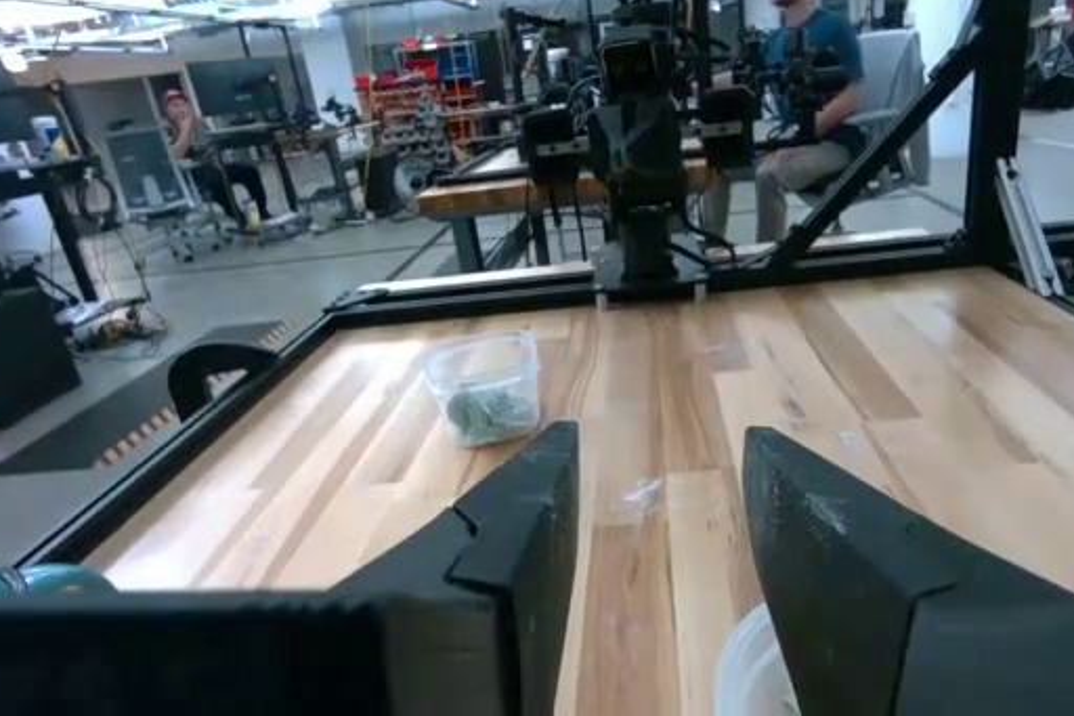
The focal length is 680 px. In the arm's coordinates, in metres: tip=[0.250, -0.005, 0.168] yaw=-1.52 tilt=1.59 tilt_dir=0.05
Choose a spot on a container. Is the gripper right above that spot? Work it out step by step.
Container: pixel (504, 410)
Going straight down, the gripper lands: below the picture
Offset right in the picture ≈ -0.106 m
Offset up in the picture ≈ 0.352 m
Picture right, in the arm's axes = (cos(yaw), sin(yaw)) = (cos(-1.52), sin(-1.52)) = (0.051, -0.999)
Picture up, in the arm's axes = (-sin(yaw), cos(yaw)) = (0.999, 0.051)
Move = offset right · picture right + offset up · picture up = -0.106 · (0.051, -0.999) + 0.352 · (0.999, 0.051) = (0.346, 0.124) m
New position = tip + move = (0.250, -0.005) + (0.346, 0.124) = (0.596, 0.119) m
Length of the move = √(0.346² + 0.124²) = 0.368 m
Lined up (within 0.02 m)? 0.368 ≥ 0.02, so no
